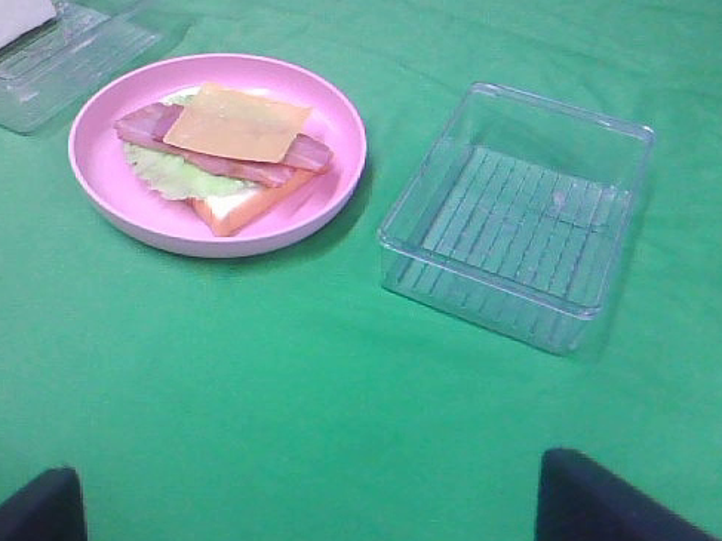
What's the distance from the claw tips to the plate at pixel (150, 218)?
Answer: 39.9 centimetres
